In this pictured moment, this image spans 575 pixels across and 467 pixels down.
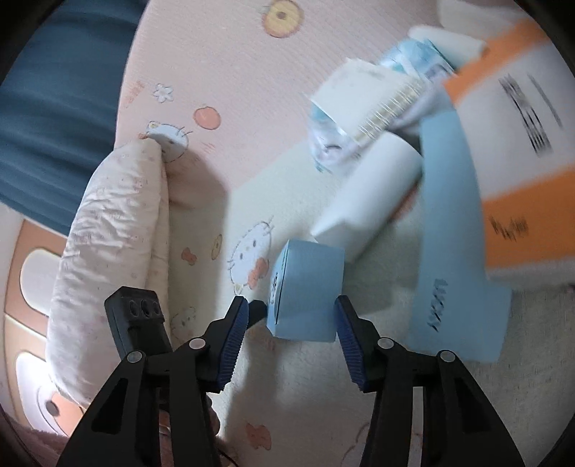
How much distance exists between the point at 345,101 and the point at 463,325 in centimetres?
19.5

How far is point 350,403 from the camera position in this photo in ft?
0.422

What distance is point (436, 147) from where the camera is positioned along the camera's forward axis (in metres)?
0.108

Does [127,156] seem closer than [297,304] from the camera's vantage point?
No

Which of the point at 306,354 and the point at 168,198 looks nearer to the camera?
the point at 306,354

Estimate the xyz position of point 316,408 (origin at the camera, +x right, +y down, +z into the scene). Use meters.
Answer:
(0.029, 0.138, 0.149)

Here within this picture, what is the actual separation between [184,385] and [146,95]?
572mm

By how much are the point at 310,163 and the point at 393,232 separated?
0.554 ft

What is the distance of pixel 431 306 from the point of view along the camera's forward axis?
0.092m

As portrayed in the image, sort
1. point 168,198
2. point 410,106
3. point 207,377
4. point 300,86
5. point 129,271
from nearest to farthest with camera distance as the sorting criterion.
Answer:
point 207,377 < point 410,106 < point 300,86 < point 129,271 < point 168,198

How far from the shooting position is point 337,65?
0.214 metres

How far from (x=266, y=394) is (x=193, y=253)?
46.8cm

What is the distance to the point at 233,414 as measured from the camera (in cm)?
24.3

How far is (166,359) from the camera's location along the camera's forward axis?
7.0cm

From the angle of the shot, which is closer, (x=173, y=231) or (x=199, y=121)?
(x=199, y=121)

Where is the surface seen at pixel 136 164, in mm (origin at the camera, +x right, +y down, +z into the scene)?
(-362, -203, 429)

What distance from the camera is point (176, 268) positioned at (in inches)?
22.84

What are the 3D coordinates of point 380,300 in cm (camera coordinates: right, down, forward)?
(7.1, 3.9, 14.6)

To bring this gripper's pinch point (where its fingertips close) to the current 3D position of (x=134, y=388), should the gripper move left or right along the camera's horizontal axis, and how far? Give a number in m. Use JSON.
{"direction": "left", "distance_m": 0.051}

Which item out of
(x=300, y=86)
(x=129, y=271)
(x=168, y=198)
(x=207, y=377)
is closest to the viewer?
(x=207, y=377)

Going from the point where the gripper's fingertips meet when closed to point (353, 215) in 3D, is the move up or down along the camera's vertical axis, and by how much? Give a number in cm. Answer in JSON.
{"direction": "up", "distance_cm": 5.9}

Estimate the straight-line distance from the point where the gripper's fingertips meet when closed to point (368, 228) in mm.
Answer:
79

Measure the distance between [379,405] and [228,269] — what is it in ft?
1.248

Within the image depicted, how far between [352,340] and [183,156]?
598mm

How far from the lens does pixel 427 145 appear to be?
115 millimetres

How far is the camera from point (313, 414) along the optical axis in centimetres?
14.9

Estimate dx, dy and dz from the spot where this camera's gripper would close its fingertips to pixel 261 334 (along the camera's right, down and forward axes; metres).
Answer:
(-0.027, 0.070, 0.122)
